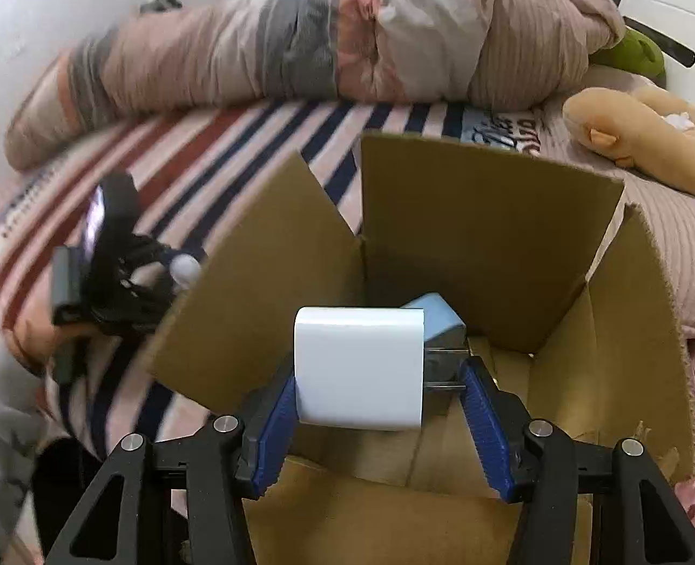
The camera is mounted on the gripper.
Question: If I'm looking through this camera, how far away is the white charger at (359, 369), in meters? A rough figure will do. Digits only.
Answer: 0.10

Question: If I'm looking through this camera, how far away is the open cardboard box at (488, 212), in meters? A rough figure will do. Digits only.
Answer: 0.17

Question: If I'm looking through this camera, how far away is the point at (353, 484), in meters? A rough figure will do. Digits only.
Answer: 0.12

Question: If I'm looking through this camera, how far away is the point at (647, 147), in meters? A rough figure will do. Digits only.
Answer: 0.25

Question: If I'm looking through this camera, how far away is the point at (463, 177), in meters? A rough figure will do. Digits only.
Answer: 0.16

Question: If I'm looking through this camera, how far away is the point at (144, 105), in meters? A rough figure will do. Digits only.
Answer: 0.59

